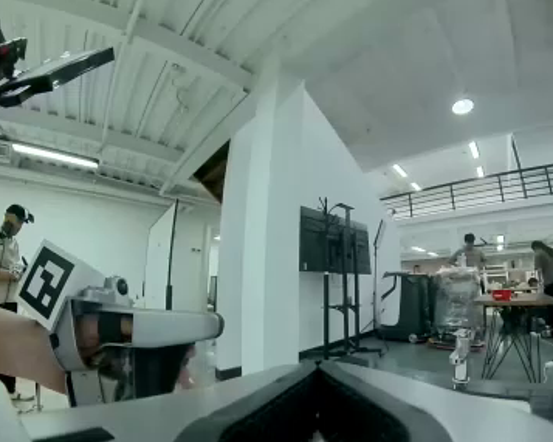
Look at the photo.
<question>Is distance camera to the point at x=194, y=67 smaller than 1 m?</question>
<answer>no</answer>
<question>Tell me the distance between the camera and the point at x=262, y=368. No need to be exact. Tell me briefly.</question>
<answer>Roughly 1.0 m.</answer>
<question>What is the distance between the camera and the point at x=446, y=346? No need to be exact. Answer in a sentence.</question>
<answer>That's 2.2 m.</answer>
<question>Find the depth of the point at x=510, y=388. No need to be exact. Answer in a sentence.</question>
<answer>That's 0.4 m.</answer>
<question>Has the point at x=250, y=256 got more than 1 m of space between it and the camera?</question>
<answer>yes</answer>
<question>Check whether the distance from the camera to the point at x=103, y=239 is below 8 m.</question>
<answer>yes</answer>
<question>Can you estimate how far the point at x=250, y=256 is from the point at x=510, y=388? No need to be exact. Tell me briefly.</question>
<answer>Roughly 1.2 m.</answer>
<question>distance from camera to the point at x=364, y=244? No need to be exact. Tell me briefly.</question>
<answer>Roughly 2.9 m.</answer>
